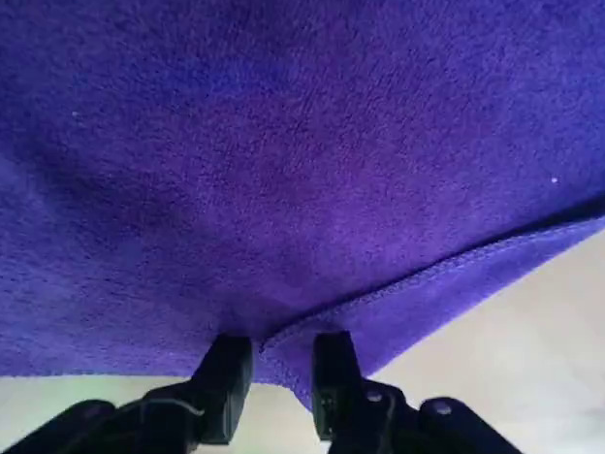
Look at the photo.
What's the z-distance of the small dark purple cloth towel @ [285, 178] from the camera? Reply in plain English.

The camera depth at the small dark purple cloth towel @ [285, 178] is 11.2cm.

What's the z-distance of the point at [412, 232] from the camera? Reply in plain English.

The camera depth at the point at [412, 232] is 13.5cm.

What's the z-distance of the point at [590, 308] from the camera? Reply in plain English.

The camera depth at the point at [590, 308] is 19.7cm.

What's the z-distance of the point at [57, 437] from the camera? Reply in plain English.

The camera depth at the point at [57, 437] is 8.1cm.

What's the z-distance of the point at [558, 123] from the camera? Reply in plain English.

The camera depth at the point at [558, 123] is 11.2cm.

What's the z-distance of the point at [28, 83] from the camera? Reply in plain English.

The camera depth at the point at [28, 83] is 8.5cm.

